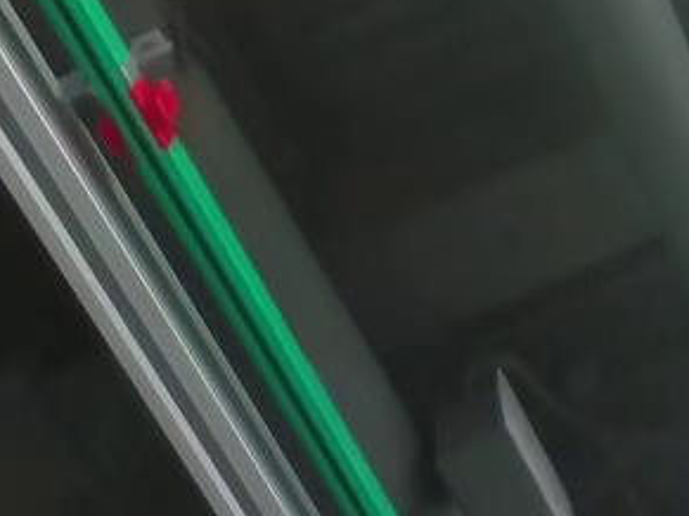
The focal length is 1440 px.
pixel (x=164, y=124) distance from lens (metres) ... 2.12
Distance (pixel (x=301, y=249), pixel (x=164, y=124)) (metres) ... 0.49
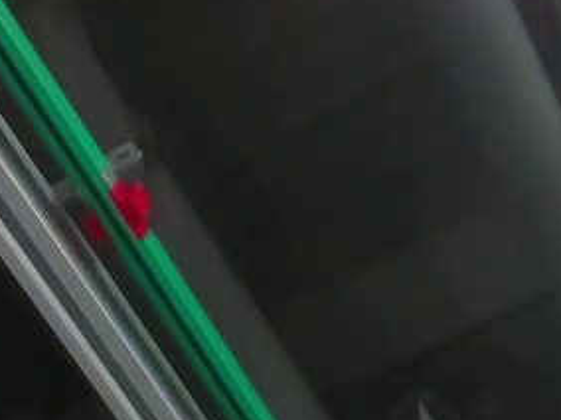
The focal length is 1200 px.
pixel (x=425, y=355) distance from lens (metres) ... 2.82
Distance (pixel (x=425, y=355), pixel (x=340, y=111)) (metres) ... 0.63
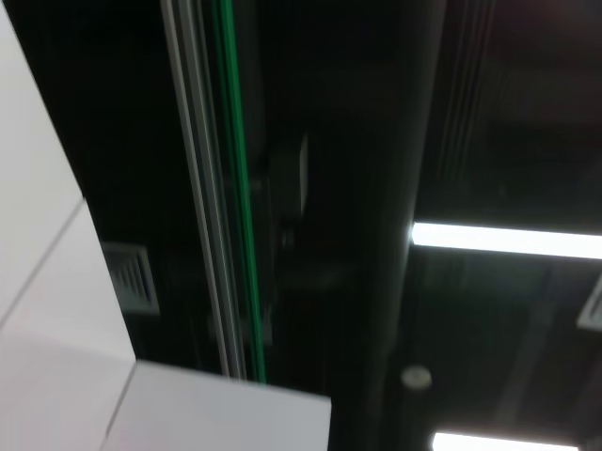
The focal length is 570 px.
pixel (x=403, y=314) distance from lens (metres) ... 3.48
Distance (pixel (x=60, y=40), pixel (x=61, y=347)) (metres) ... 2.26
